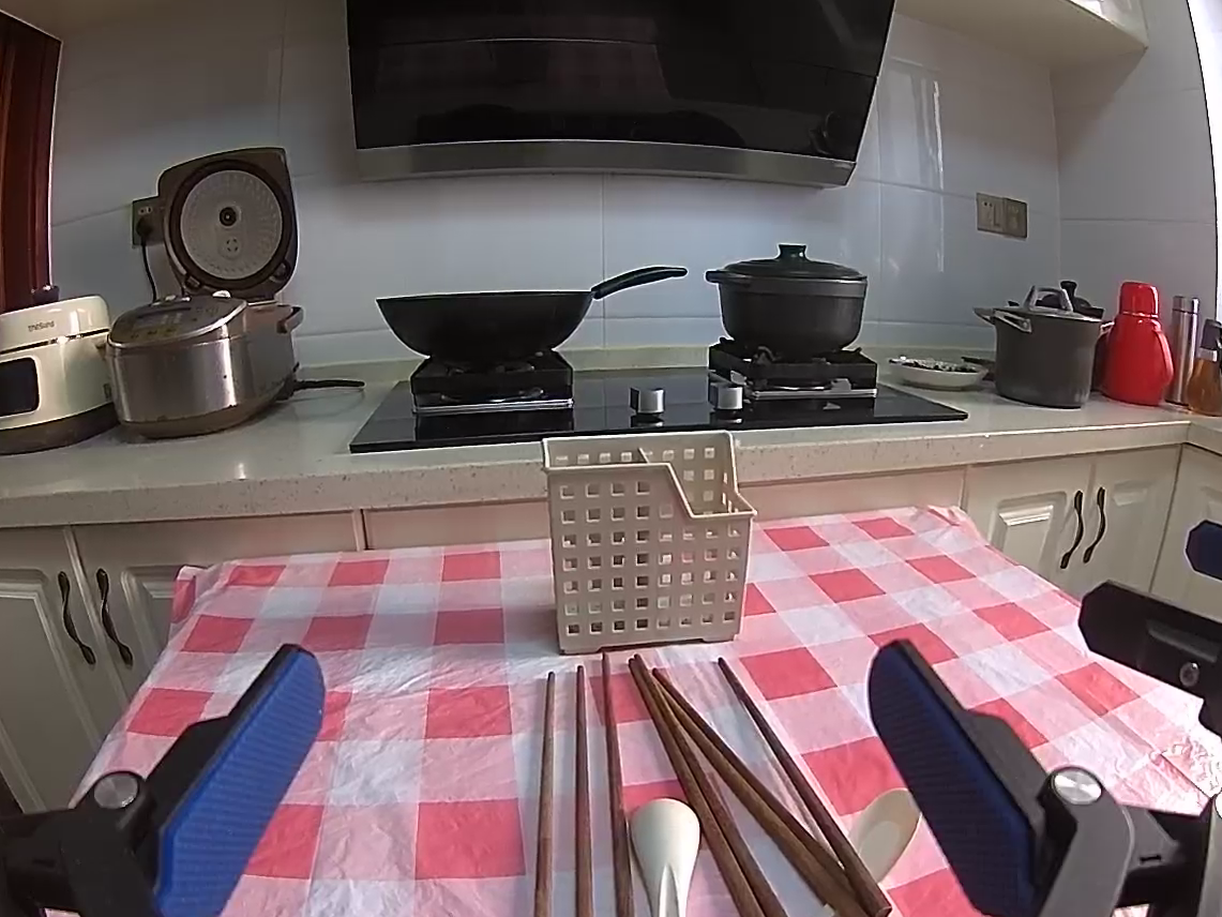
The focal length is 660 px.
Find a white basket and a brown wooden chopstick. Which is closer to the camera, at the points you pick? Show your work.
White basket: pixel (650, 516), depth ~ 45.3 cm
Brown wooden chopstick: pixel (853, 865), depth ~ 25.6 cm
Depths: 25.6 < 45.3
Closer to the camera: brown wooden chopstick
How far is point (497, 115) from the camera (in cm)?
96.3
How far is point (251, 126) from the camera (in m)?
0.999
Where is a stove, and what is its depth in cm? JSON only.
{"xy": [448, 405], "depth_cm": 84.1}
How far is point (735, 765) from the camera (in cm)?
34.9
